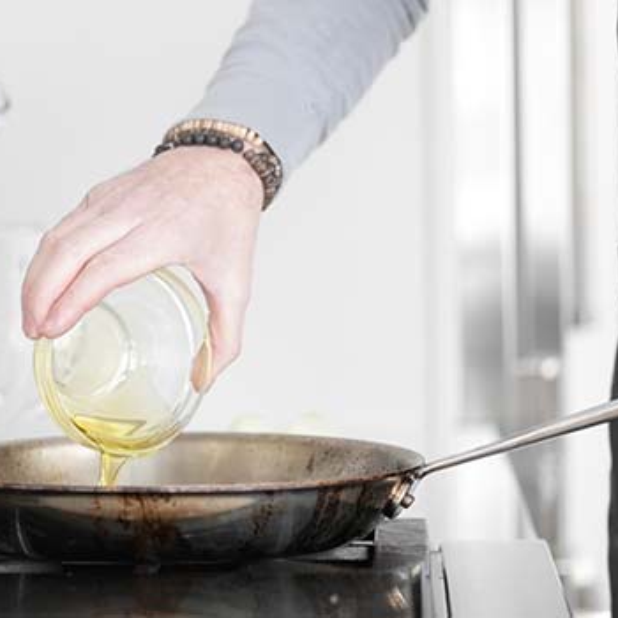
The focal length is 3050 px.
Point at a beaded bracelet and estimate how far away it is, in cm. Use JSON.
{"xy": [232, 143], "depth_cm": 165.7}
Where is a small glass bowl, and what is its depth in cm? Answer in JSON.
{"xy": [129, 368], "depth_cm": 160.9}
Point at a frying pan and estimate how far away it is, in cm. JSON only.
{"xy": [193, 491], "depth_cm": 140.5}
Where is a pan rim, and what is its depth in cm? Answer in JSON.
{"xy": [158, 489], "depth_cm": 140.2}
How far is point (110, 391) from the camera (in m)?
1.604
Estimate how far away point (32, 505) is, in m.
1.420
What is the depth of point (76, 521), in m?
1.418
